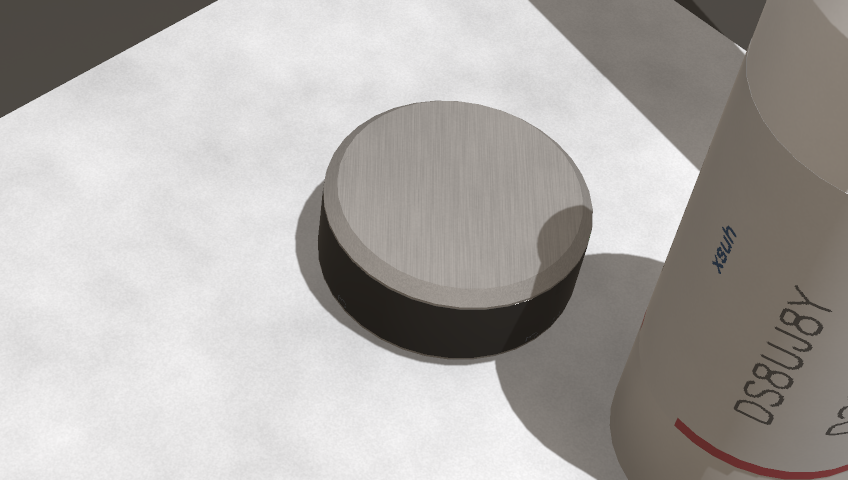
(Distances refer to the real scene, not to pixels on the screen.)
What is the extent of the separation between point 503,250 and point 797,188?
5.29 inches

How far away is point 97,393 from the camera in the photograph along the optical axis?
0.45 meters

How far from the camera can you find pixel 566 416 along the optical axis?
467mm

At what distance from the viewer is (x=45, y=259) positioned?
1.578 ft

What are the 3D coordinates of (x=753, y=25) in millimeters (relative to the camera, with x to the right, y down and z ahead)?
(129, -84, 594)

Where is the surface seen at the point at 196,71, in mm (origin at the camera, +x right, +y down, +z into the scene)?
(-81, -60, 541)

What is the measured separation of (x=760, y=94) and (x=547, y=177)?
143 millimetres

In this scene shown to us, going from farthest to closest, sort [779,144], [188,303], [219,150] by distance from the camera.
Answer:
[219,150] → [188,303] → [779,144]

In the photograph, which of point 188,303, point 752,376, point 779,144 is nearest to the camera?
point 779,144

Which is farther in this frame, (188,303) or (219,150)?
(219,150)

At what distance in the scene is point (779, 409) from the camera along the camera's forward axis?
391 millimetres

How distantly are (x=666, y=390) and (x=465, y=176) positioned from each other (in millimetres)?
100

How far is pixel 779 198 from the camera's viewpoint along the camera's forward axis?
34.6cm

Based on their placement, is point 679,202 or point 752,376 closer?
point 752,376

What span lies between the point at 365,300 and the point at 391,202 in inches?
1.22

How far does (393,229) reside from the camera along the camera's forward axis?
0.46m

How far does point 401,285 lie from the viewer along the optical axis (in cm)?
45.0

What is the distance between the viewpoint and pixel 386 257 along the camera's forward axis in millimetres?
453

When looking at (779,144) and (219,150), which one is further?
(219,150)

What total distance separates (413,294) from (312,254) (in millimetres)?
57

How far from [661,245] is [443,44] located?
115 mm

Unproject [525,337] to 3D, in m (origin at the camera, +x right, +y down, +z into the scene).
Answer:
(0.032, 0.030, 0.473)

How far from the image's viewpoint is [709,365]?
396 mm
